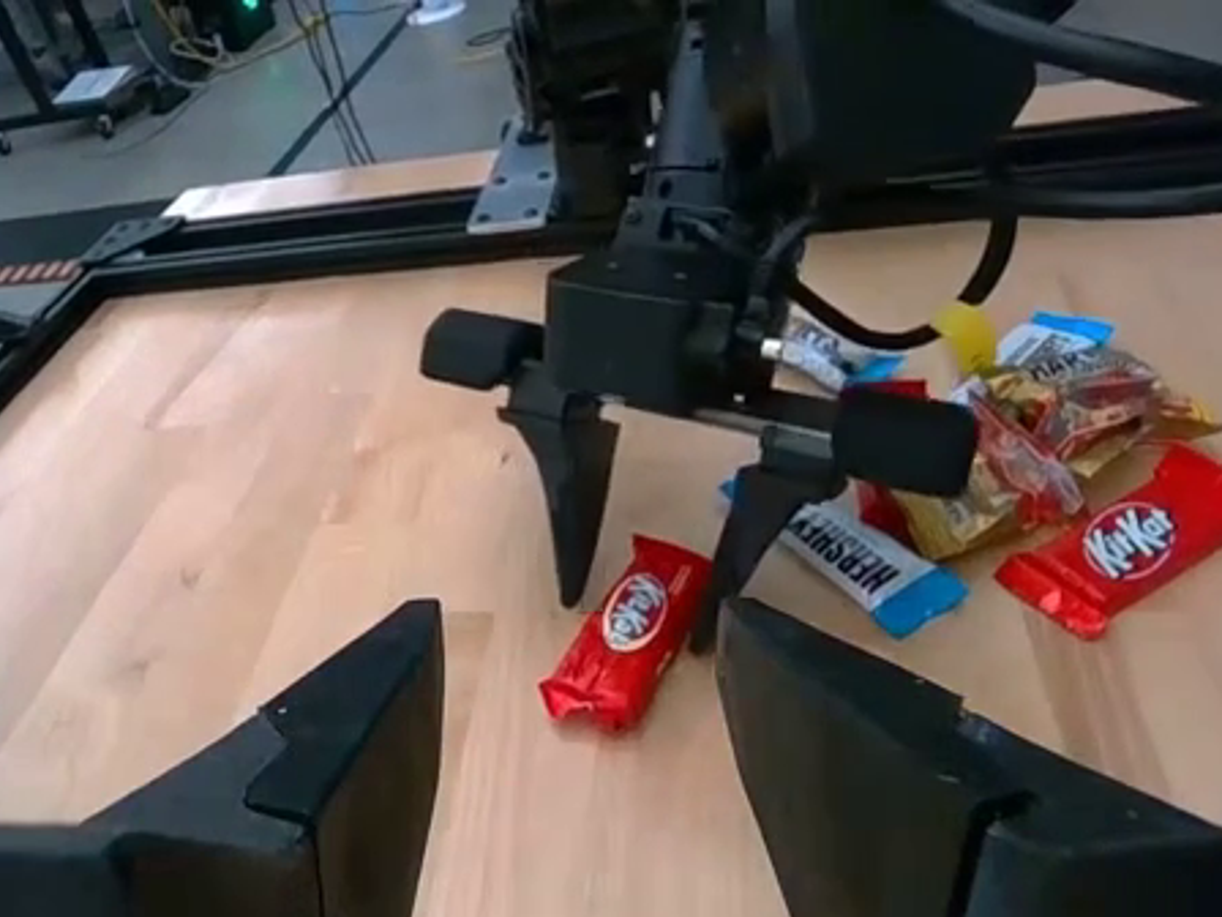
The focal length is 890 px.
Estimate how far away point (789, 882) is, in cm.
8.8
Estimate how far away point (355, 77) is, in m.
3.589
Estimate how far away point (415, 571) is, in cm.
37.6
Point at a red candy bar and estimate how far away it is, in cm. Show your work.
Pixel: (1198, 506)
Edge pixels: (1115, 507), (1167, 580)
Size in pixels = sqrt((1167 - 1115)^2 + (580 - 507)^2) = 90 px
Actual size ≈ 3.0 cm
Distance = focal length * actual size / size in pixels = 890 * 3.0 / 90 = 29.7 cm
